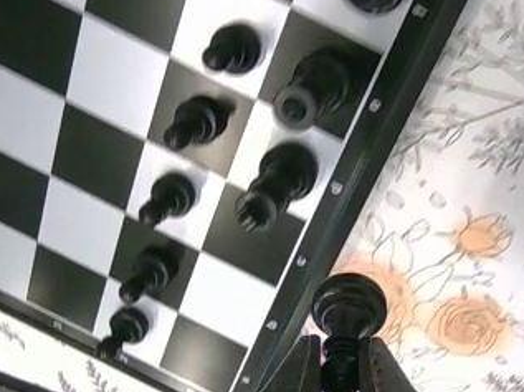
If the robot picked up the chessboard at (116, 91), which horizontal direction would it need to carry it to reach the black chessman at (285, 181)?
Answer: Right
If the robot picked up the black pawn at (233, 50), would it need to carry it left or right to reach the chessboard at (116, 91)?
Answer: Left
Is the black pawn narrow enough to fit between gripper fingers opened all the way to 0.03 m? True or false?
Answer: True
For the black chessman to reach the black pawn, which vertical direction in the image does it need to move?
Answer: Up
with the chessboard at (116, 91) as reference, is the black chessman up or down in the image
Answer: Down
